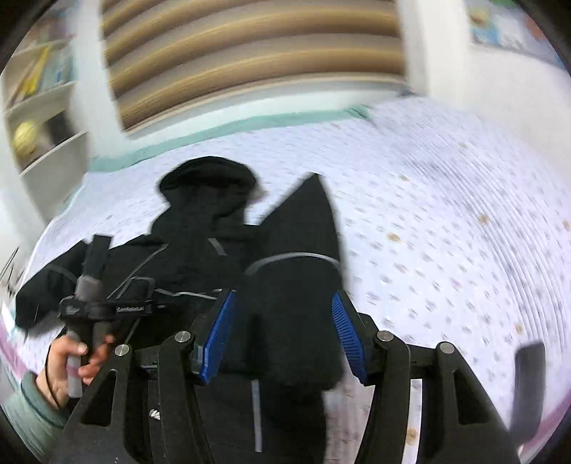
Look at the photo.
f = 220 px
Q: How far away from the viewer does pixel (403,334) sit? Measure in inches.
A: 9.7
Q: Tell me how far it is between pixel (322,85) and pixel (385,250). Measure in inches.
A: 31.7
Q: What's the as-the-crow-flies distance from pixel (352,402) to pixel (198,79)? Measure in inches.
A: 43.5
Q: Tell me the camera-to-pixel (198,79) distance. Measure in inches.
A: 27.4
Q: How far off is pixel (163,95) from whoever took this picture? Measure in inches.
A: 28.2
